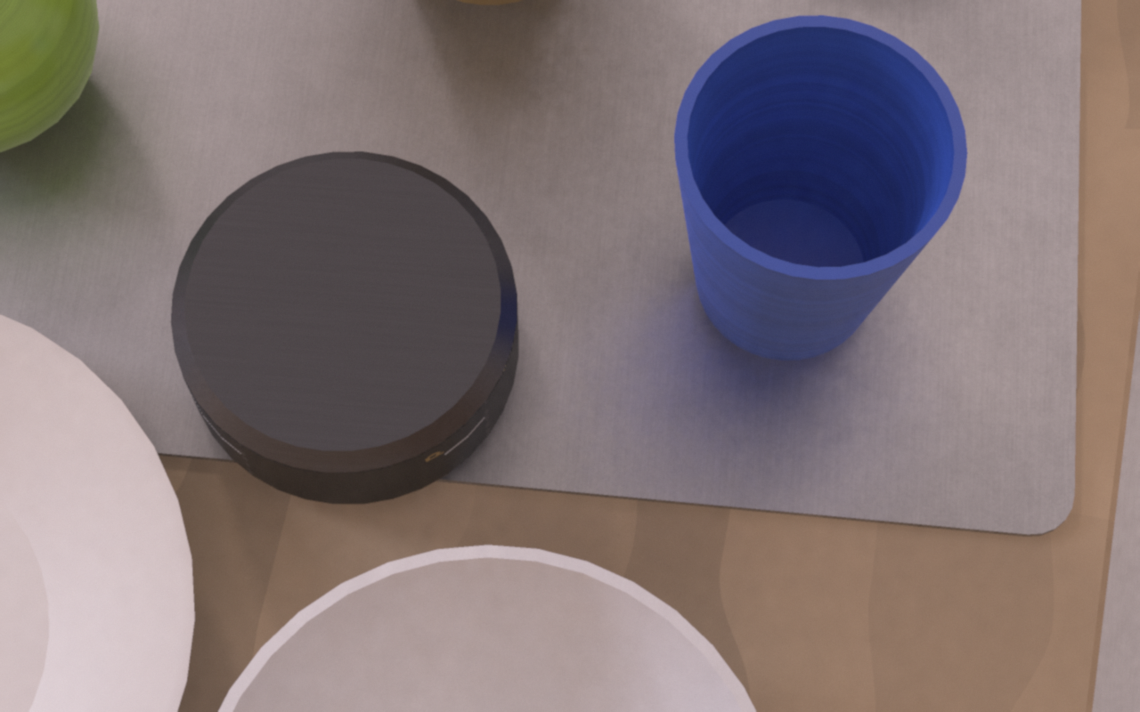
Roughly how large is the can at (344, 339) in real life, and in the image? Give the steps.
Physical span ~ 8.8 cm
Endpoints: (344, 151), (344, 504)
Apparent span = 504 - 151 = 353 px
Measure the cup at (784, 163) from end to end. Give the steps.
Physical span ~ 6.6 cm
Endpoints: (689, 85), (908, 266)
Apparent span = sqrt((908 - 689)**2 + (266 - 85)**2) = 284 px
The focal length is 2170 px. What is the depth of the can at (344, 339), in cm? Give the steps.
Distance from the camera = focal length * physical span / apparent span = 2170 * 8.8 / 353 = 54.1 cm
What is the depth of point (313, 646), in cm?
50.8
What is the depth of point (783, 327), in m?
0.529
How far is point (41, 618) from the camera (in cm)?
53.1
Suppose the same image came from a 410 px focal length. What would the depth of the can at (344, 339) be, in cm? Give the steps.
Distance from the camera = focal length * physical span / apparent span = 410 * 8.8 / 353 = 10.2 cm
